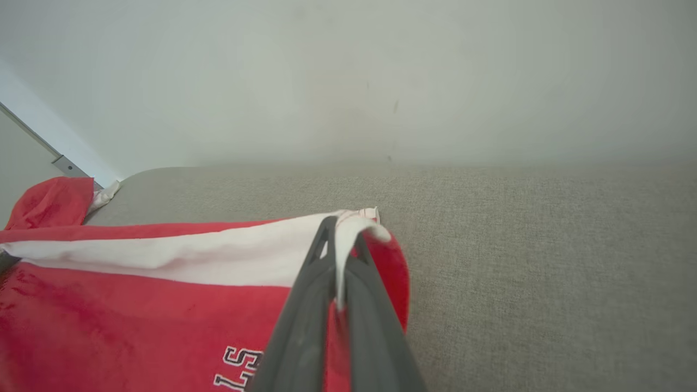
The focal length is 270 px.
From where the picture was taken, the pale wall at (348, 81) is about 15 inches away.
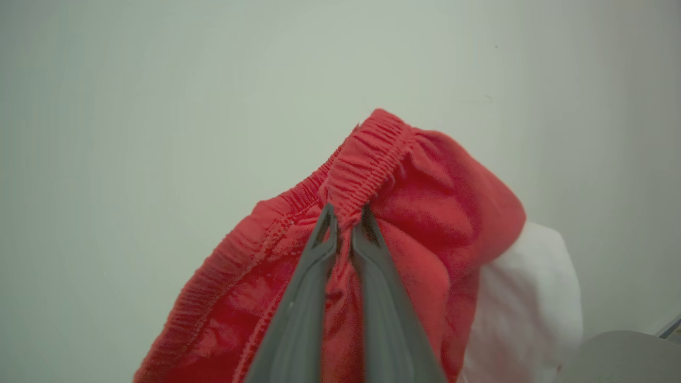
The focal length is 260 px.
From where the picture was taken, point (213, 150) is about 17 inches away.
